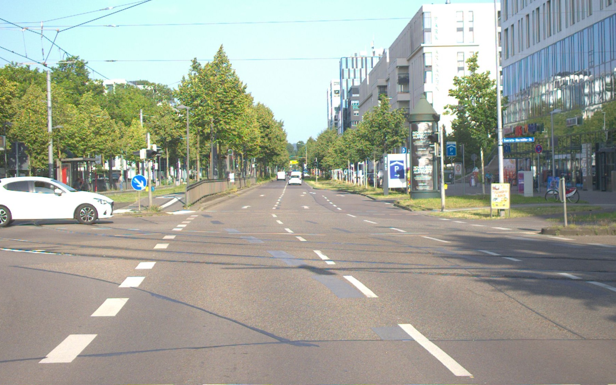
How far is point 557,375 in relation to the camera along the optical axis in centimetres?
873

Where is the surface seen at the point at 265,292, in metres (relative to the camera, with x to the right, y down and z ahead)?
(-0.51, 1.21, 14.37)

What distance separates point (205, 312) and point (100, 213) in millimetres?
24117

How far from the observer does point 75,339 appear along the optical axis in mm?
10591

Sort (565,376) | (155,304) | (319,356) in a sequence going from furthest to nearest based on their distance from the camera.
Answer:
1. (155,304)
2. (319,356)
3. (565,376)

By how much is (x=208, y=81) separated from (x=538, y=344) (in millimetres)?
55302

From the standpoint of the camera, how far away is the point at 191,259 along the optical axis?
20.1 meters

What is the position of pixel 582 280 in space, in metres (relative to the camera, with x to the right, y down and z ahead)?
(3.65, 1.16, 15.72)

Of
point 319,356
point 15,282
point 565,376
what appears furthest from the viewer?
point 15,282

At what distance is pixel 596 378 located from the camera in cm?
866

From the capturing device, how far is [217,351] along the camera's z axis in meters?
9.92

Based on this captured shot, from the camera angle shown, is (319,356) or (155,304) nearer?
(319,356)

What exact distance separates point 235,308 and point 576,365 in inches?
185

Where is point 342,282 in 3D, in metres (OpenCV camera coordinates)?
(0.44, 1.17, 15.40)

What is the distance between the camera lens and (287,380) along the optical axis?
28.1ft

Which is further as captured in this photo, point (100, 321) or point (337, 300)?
point (337, 300)

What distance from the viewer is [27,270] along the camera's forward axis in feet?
59.9

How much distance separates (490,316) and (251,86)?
210ft

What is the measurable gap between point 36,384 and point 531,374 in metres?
3.60

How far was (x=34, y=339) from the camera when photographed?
1074cm

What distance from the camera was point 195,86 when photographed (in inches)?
2542

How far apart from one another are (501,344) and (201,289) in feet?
18.0

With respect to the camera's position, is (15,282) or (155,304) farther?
(15,282)
